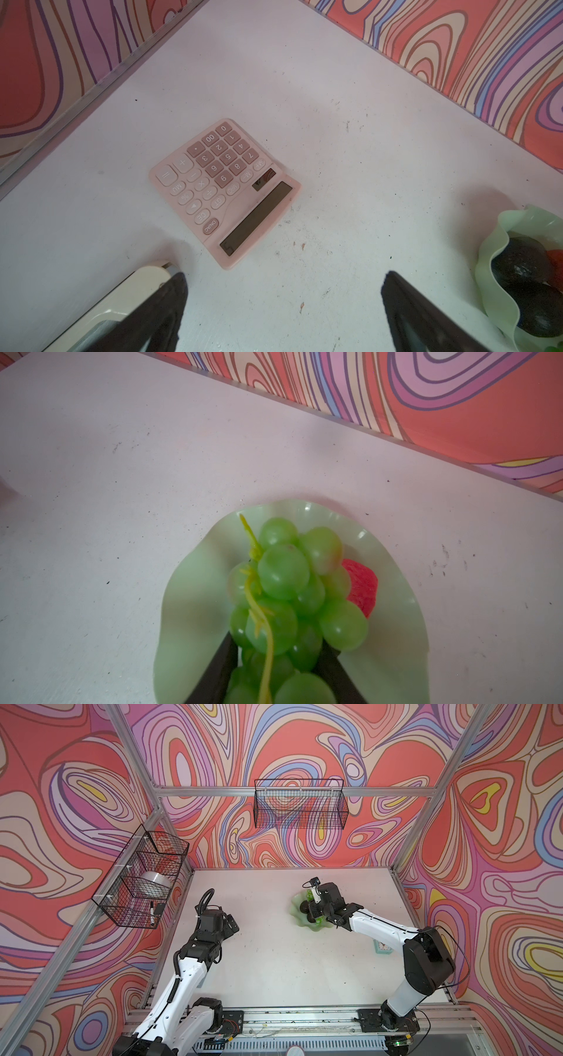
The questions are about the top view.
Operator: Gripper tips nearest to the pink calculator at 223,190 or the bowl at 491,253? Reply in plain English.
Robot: Closest is the pink calculator.
